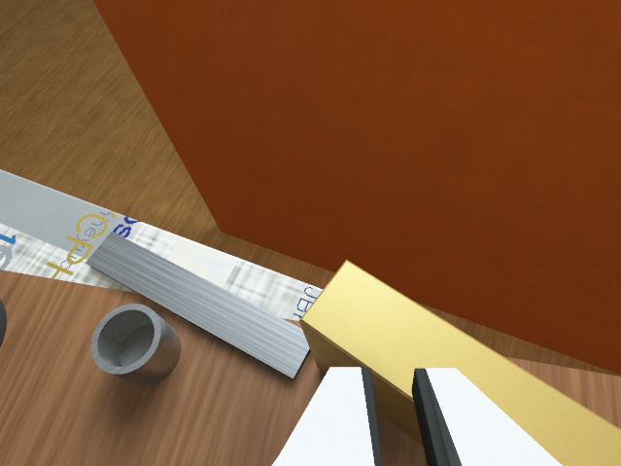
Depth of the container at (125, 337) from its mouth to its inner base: 2.0cm
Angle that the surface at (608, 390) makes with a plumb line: 90 degrees
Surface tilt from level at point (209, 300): 0 degrees
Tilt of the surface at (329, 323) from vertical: 90 degrees
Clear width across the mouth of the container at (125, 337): 2.5cm
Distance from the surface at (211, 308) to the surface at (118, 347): 4.6cm
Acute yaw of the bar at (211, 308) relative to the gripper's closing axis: 28 degrees
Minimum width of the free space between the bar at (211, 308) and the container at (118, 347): 0.6cm
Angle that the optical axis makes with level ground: 60 degrees
